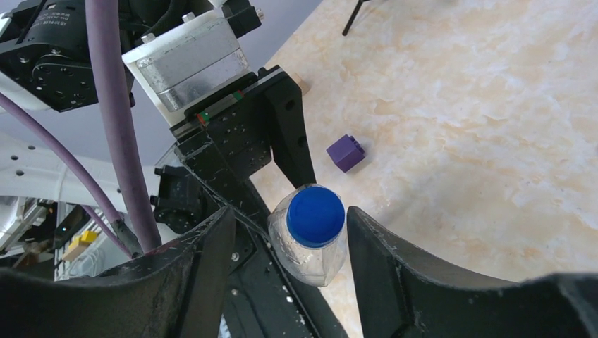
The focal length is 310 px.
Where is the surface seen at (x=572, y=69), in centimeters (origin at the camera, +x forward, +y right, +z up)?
(34.0, 30.8, 11.5)

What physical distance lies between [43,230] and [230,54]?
1.404 meters

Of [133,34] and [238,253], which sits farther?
[238,253]

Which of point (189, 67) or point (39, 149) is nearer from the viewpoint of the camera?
point (189, 67)

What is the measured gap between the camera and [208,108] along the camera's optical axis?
6.96 inches

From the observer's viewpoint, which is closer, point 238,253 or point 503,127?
point 503,127

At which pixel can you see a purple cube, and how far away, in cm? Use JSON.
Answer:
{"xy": [345, 152], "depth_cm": 42.7}

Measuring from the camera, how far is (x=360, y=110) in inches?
18.99

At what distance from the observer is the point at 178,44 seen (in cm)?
12.0

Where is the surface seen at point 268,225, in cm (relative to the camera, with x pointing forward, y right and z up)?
(20.7, -2.1, -3.7)

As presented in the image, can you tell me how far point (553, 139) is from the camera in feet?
1.061

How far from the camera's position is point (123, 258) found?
2.235ft

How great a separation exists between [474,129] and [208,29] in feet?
1.170

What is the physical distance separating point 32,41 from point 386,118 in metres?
0.395

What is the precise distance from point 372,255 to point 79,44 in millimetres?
235

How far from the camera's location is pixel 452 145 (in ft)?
1.249

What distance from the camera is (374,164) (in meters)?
0.432

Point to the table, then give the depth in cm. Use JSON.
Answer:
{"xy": [458, 105], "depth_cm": 39.6}

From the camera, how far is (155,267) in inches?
2.97
